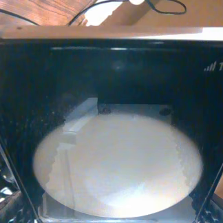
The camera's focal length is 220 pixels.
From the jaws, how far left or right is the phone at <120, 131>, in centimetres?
0.1 centimeters to the right
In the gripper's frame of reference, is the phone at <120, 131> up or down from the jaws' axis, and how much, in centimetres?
4.1 centimeters up
